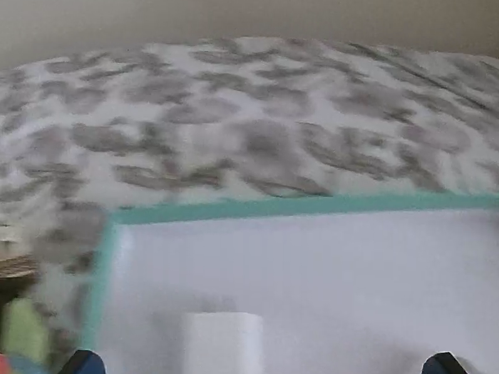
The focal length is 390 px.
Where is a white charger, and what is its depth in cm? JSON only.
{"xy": [223, 343], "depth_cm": 18.9}
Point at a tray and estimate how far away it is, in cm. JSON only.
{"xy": [359, 287], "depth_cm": 23.3}
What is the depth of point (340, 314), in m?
0.224
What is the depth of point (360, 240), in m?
0.252
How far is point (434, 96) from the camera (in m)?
0.351
